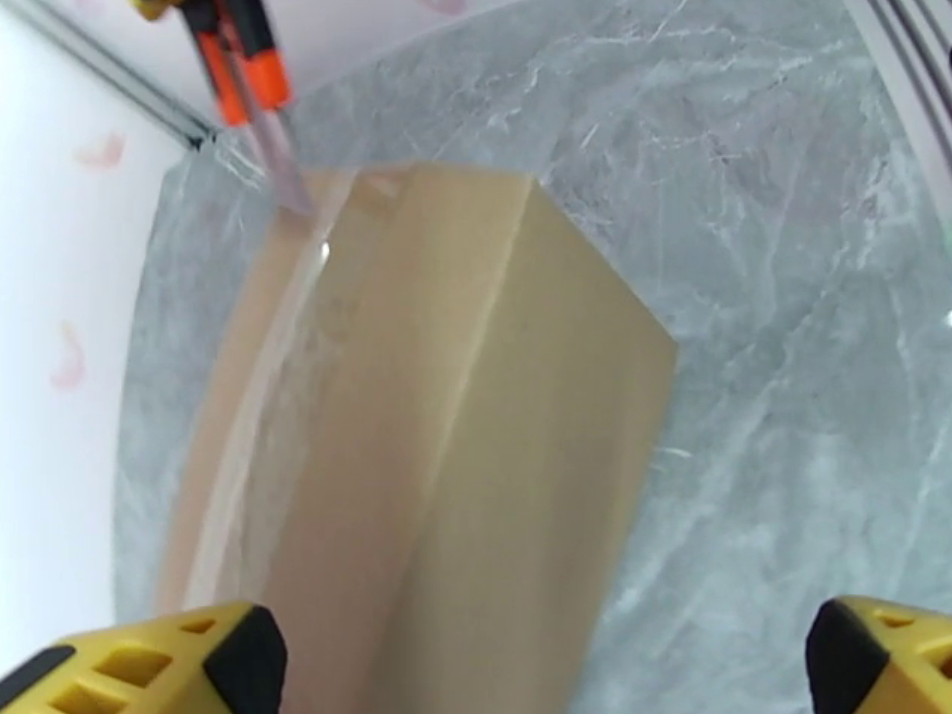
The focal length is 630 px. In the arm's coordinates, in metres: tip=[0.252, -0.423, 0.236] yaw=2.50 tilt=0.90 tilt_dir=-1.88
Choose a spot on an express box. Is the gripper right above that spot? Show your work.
Express box: pixel (460, 434)
Spot straight below the gripper: (723, 577)
Gap right in the image ≈ -0.055 m
Gap up in the image ≈ 0.048 m
Image right, in the arm's axes = (cos(yaw), sin(yaw)) = (cos(2.50), sin(2.50)) = (-0.801, 0.598)
Image up, in the arm's axes = (-sin(yaw), cos(yaw)) = (-0.598, -0.801)
Move = gap right · image right + gap up · image up = -0.055 · (-0.801, 0.598) + 0.048 · (-0.598, -0.801) = (0.015, -0.071) m
Goal = tip + move = (0.252, -0.423) + (0.015, -0.071) = (0.267, -0.494) m
Length of the move = √(0.015² + (-0.071)²) = 0.073 m
Lined up (within 0.02 m)? 0.073 ≥ 0.02, so no
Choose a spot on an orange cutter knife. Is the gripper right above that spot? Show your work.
Orange cutter knife: pixel (243, 75)
Spot straight below the gripper: (723, 577)
Gap right in the image ≈ -0.112 m
Gap up in the image ≈ 0.157 m
Image right, in the arm's axes = (cos(yaw), sin(yaw)) = (cos(2.50), sin(2.50)) = (-0.801, 0.598)
Image up, in the arm's axes = (-sin(yaw), cos(yaw)) = (-0.598, -0.801)
Move = gap right · image right + gap up · image up = -0.112 · (-0.801, 0.598) + 0.157 · (-0.598, -0.801) = (-0.004, -0.193) m
Goal = tip + move = (0.252, -0.423) + (-0.004, -0.193) = (0.248, -0.616) m
Length of the move = √((-0.004)² + (-0.193)²) = 0.193 m
Lined up (within 0.02 m)? 0.193 ≥ 0.02, so no
